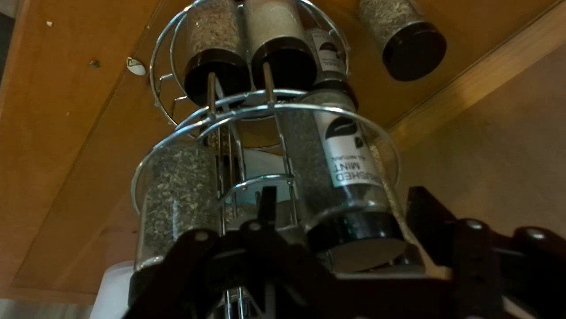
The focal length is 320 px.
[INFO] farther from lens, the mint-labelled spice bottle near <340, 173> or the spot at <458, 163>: The spot at <458, 163>
